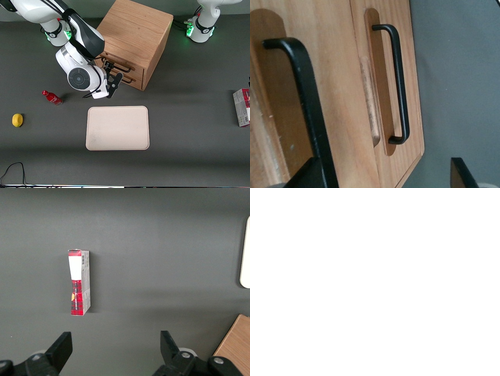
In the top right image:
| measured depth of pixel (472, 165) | 41 centimeters |
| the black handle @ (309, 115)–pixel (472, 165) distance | 36 centimeters |
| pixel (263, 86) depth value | 17 centimeters |
